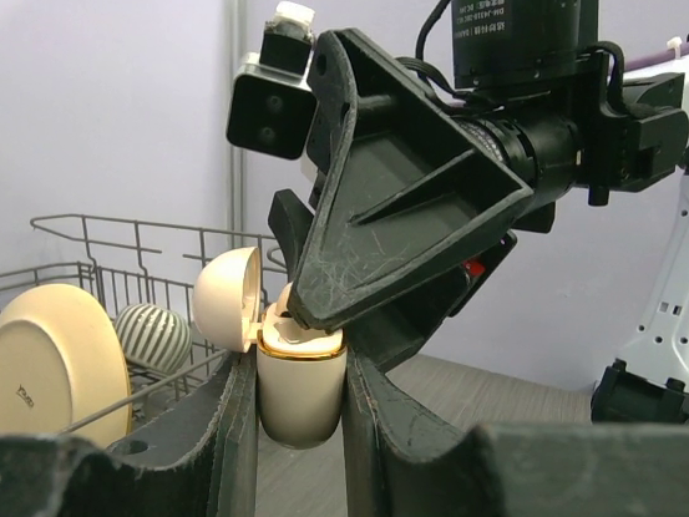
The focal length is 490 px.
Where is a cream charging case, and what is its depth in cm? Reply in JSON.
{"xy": [302, 364], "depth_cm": 11.2}
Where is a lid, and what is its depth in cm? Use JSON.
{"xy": [227, 293], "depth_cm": 11.1}
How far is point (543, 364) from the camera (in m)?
0.789
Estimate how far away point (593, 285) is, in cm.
72.8
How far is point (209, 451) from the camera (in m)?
0.070
